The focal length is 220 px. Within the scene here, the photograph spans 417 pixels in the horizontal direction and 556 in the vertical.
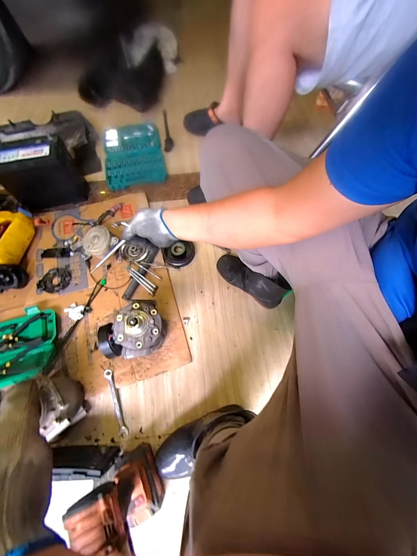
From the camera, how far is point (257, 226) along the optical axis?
37.4cm

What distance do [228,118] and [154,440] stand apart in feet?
4.337

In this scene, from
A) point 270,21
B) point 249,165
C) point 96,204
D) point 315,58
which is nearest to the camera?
point 249,165

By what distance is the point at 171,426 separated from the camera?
1.950 ft

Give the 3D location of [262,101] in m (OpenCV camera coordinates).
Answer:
(0.140, -0.461, 0.580)

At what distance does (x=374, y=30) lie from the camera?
49.4cm

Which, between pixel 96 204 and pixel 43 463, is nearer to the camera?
pixel 43 463

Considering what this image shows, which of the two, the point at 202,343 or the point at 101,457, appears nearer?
the point at 101,457

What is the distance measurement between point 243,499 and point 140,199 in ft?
3.099

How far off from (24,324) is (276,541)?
2.618 feet

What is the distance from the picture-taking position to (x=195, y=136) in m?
1.126

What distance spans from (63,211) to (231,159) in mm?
766

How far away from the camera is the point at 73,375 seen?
640mm

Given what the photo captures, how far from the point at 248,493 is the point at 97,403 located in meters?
0.587

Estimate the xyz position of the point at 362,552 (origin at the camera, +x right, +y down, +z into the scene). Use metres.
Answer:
(0.105, 0.188, 0.152)

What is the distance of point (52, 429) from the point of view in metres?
0.497

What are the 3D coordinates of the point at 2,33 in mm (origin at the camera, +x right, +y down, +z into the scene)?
(-918, -1091, 991)

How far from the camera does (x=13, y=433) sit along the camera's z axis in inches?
6.20

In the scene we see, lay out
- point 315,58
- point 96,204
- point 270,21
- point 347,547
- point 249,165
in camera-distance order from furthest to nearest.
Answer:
point 96,204 > point 315,58 > point 270,21 > point 249,165 > point 347,547

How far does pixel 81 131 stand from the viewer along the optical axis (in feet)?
3.346

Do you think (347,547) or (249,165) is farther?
(249,165)

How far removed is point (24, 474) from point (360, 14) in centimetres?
87.6

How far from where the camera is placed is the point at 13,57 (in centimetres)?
108.3
